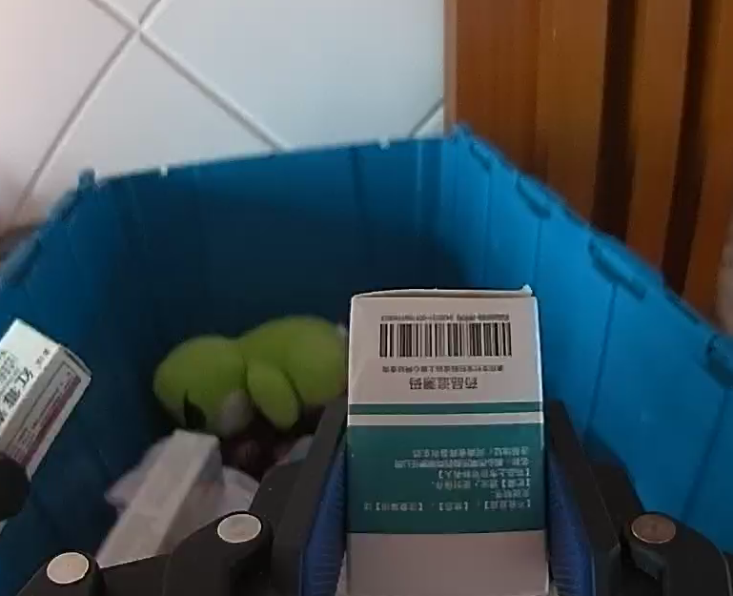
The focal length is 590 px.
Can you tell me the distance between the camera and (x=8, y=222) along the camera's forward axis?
0.804 m

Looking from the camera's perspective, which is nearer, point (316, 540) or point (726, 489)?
point (316, 540)

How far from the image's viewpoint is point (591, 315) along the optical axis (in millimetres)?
336

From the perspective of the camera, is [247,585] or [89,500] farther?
[89,500]

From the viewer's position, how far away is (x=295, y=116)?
0.815m

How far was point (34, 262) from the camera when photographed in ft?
1.258

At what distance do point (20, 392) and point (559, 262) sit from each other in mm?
323

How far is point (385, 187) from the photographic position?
0.607 metres

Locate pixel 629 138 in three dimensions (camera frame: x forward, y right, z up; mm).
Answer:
(764, 375, 228)

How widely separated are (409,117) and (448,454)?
79.6cm

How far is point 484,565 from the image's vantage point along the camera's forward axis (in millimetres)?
92

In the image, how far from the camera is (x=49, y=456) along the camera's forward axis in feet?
1.095

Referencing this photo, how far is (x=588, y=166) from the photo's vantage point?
0.767 m

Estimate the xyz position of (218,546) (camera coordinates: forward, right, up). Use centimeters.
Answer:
(7.3, -2.1, -3.3)

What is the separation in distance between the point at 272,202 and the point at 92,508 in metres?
0.348

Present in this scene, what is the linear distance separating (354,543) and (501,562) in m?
0.025

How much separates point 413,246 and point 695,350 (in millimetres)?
415

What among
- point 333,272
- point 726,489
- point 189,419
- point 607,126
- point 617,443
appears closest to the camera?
point 726,489

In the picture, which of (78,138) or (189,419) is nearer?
(189,419)

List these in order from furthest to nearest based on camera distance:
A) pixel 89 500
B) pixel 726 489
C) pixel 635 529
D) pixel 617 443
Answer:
1. pixel 89 500
2. pixel 617 443
3. pixel 726 489
4. pixel 635 529

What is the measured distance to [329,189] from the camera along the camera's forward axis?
1.965 feet

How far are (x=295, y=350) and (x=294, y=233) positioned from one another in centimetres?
12.5

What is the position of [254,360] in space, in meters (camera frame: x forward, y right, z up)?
(0.570, -0.110, -0.062)
